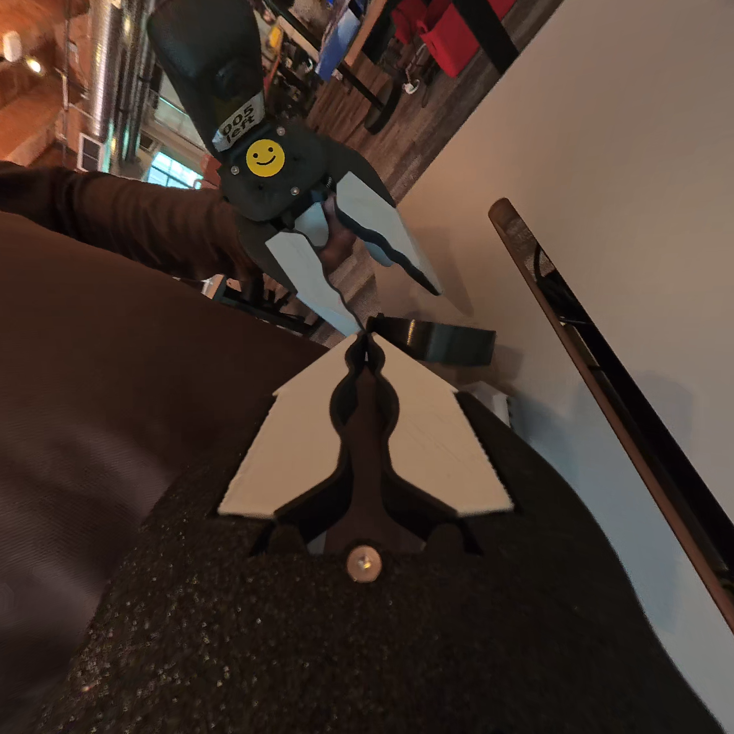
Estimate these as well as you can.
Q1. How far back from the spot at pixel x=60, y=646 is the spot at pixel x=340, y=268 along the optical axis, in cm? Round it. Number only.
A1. 223

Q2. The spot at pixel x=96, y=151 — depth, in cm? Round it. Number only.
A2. 478

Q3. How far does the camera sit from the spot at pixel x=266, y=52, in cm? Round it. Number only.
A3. 411

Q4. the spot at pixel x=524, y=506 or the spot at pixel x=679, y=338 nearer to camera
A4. spot at pixel x=524, y=506

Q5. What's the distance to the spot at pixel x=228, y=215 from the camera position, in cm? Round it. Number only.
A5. 31

